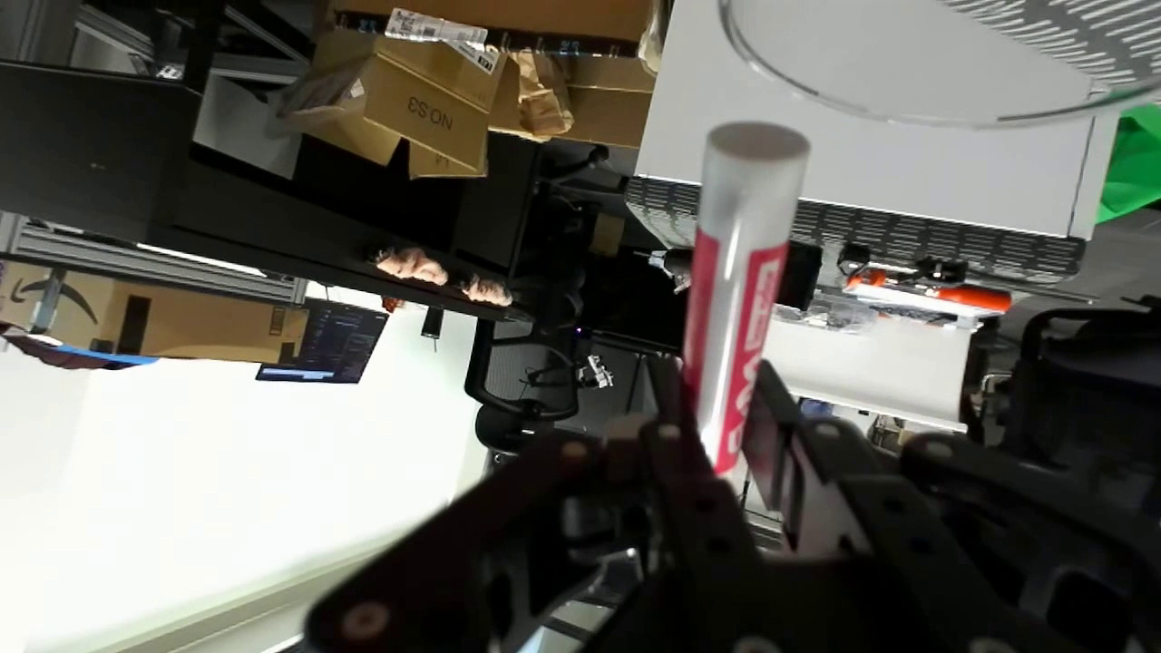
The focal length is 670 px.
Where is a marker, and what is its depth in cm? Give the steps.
Pixel: (738, 298)
Edge pixels: (691, 286), (774, 305)
Apparent size = sqrt((774 - 691)^2 + (305 - 286)^2) = 85 px
Real size: about 1.6 cm
Distance = focal length * real size / apparent size = 670 * 1.6 / 85 = 12.6 cm
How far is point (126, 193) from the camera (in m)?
0.882
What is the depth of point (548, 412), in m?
2.963
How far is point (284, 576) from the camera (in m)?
3.426
